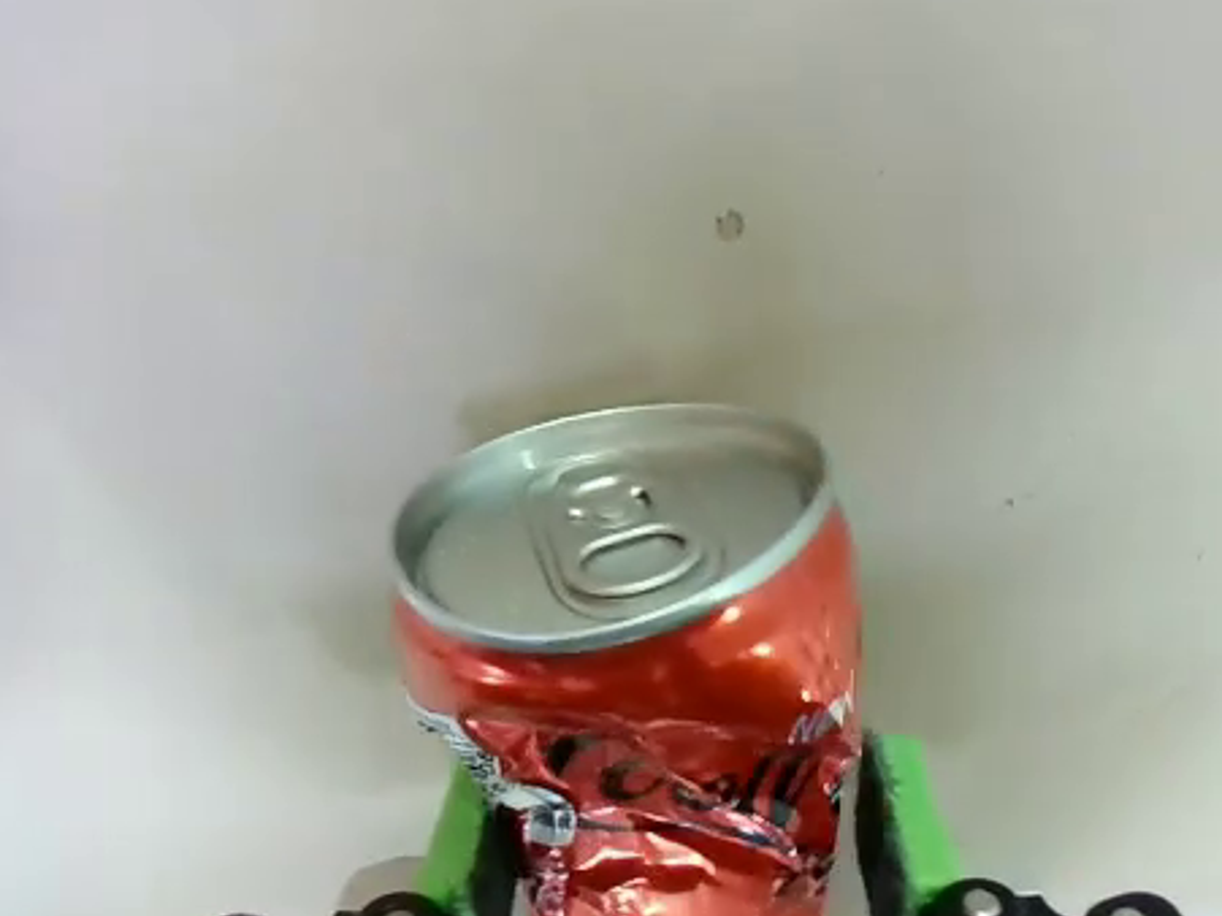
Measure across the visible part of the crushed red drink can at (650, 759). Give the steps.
Real size ≈ 4.8 cm
Endpoints: (467, 766), (856, 752)
Apparent size = √((856 - 467)² + (766 - 752)²) = 389 px
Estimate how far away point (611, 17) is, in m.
0.11
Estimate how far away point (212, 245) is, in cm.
11.5
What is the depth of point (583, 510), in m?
0.11
